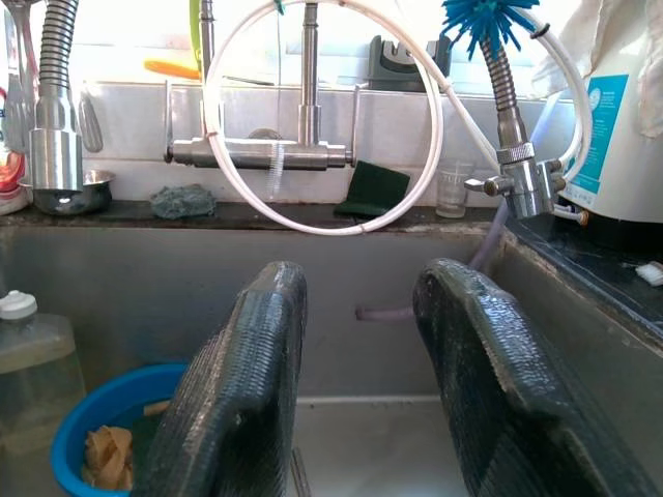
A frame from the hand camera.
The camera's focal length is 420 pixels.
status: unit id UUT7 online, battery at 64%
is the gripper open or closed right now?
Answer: the gripper is open, with a wide gap between its fingers.
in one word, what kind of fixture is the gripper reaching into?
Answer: sink
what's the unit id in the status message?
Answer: it's UUT7
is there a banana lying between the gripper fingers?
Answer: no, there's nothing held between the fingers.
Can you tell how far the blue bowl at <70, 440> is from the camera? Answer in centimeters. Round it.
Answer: 38 centimetres.
